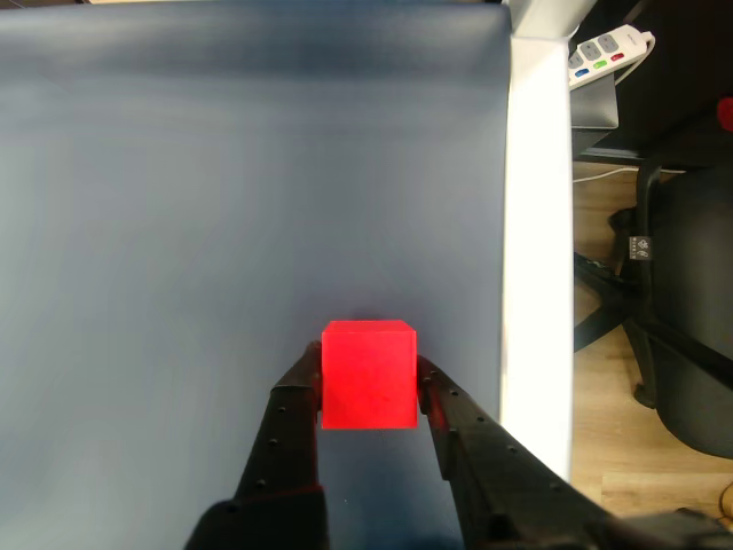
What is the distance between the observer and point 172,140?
0.172 metres

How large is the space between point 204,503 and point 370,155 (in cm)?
22.2

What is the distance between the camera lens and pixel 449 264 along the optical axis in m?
0.165

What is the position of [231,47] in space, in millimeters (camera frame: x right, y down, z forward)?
(-78, -141, 174)

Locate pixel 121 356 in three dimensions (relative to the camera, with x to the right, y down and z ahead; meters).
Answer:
(-0.138, 0.048, 0.165)

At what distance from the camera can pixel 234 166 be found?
170 millimetres

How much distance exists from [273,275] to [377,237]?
6.5 centimetres

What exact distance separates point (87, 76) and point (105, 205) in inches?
3.44

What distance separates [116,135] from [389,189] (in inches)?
6.80

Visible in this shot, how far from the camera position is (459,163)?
0.167 metres

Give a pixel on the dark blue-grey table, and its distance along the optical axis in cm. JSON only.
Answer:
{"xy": [229, 206], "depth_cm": 16.9}

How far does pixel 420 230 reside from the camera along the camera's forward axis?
0.544 feet

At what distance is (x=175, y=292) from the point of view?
16.6 cm

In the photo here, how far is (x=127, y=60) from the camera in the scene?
0.574 ft

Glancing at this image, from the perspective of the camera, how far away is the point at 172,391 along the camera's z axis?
0.163m

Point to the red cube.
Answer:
(369,374)
